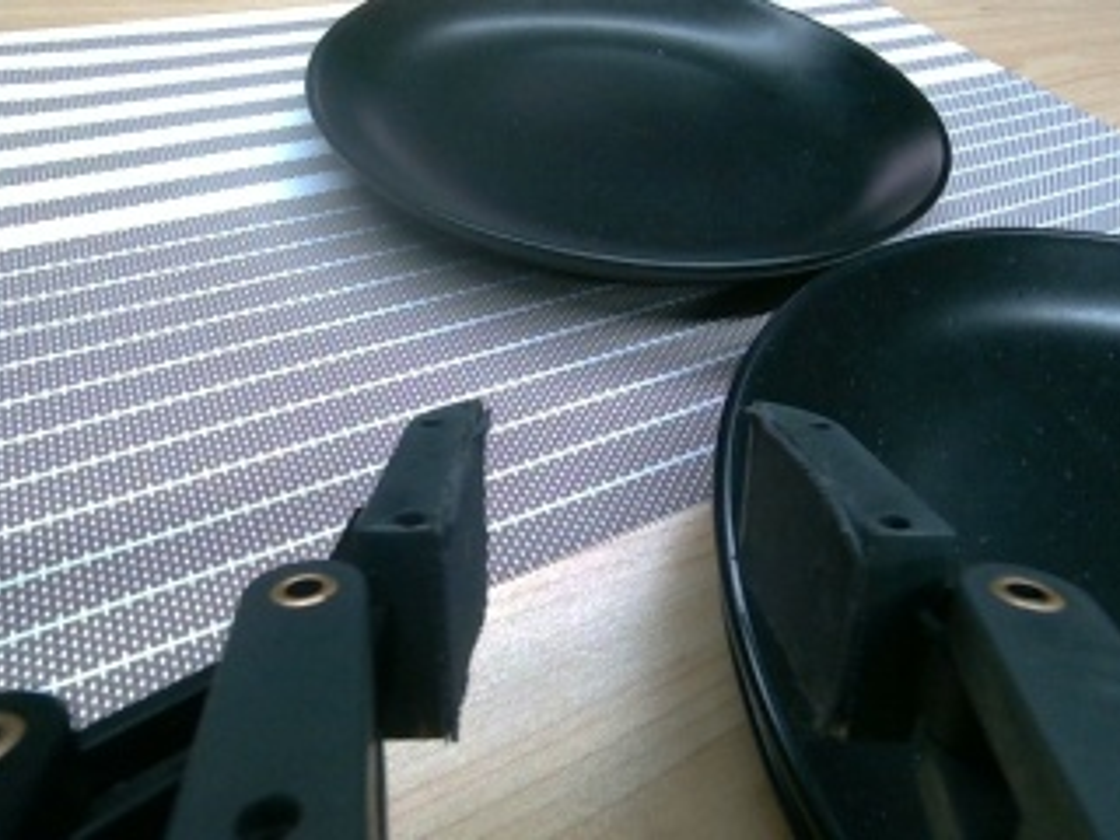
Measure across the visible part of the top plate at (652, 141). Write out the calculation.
Real span ≈ 19.7 cm
Edge pixels: (330, 141), (946, 141)
Span in the image = 946 − 330 = 616 px
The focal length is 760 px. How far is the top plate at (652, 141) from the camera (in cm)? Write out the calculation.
Distance = focal length × real span / span in the image = 760 × 19.7 / 616 = 24.3 cm
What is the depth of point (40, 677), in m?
0.135
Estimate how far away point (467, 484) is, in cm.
8.9
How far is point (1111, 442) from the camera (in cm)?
17.4
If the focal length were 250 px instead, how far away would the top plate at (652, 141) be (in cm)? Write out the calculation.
Distance = focal length × real span / span in the image = 250 × 19.7 / 616 = 8.0 cm
